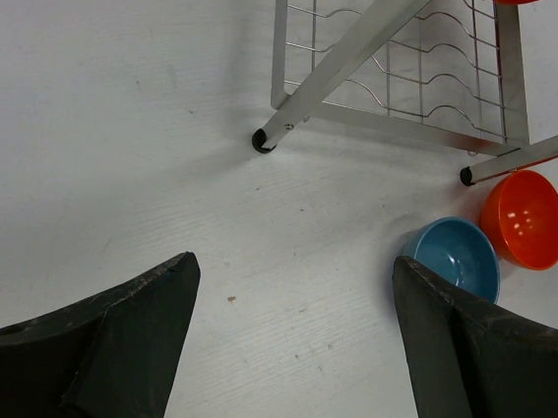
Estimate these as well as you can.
With pixel x increasing to the right, is the image centre's x minus the blue bowl at pixel 451,246's x-coordinate positive or negative? negative
If this photo were cropped to just its left half, would most of the dish rack at pixel 416,60 survive the crop? no
